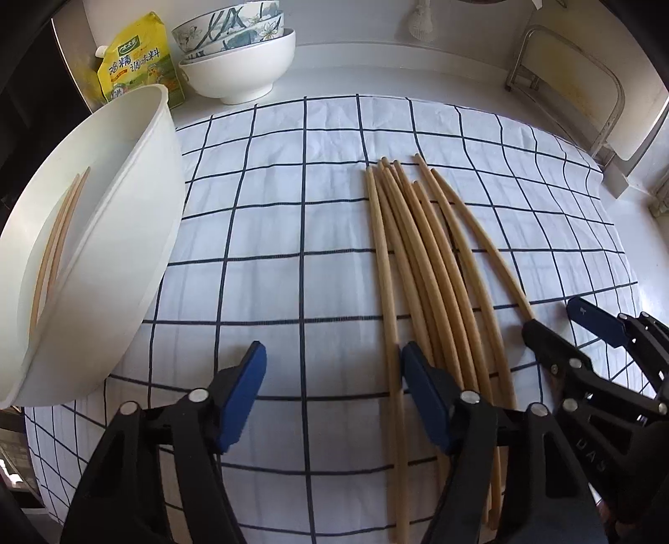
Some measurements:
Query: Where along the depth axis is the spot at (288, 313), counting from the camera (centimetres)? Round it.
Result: 13 centimetres
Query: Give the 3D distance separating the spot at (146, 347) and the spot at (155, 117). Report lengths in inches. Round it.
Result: 5 inches
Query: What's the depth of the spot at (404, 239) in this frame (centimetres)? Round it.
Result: 15 centimetres
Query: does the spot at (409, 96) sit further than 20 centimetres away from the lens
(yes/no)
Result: yes
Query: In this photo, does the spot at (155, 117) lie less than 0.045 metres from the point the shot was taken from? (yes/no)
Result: no
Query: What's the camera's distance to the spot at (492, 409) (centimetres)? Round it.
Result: 7 centimetres
